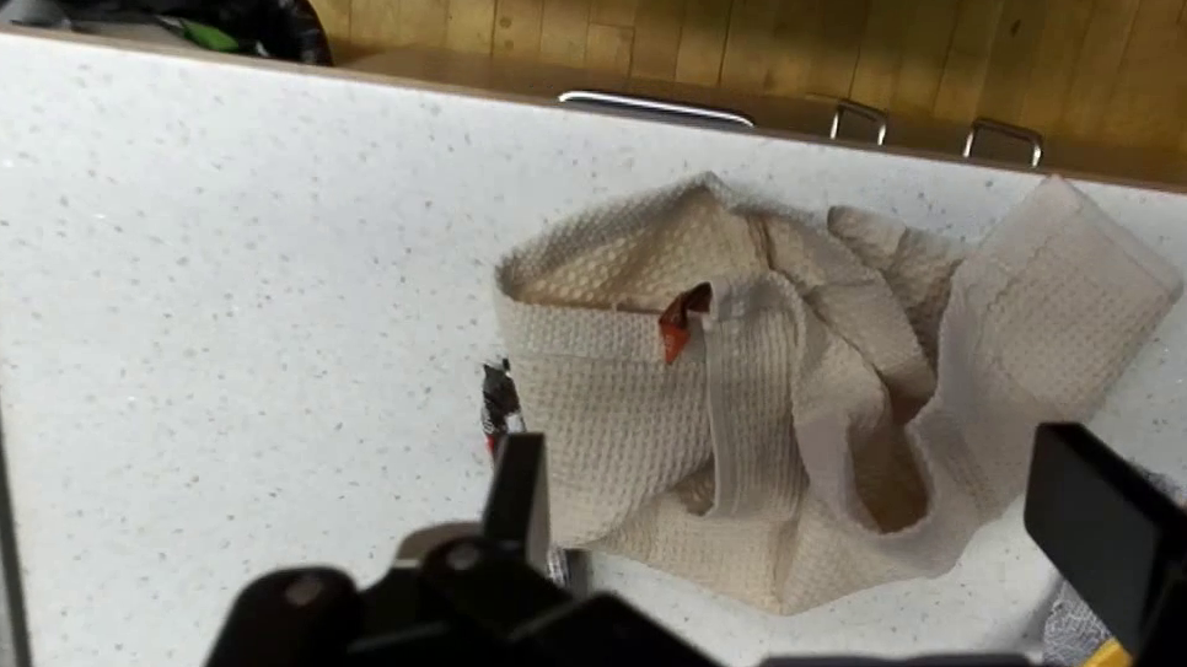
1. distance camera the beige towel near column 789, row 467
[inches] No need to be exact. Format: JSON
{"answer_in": 14}
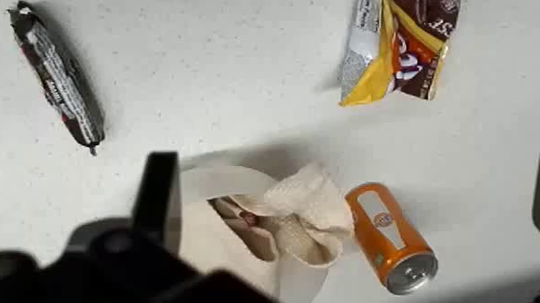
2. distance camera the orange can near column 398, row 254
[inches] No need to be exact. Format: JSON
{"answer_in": 24}
